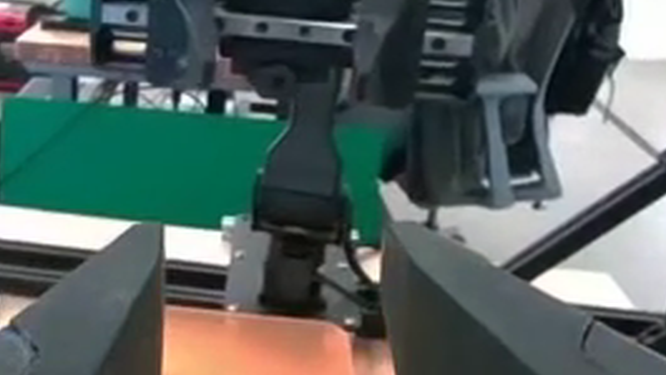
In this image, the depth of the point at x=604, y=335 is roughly seventy-eight millimetres.
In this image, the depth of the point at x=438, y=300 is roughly eighty-nine millimetres.
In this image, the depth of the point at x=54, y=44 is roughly one thousand seven hundred ten millimetres.
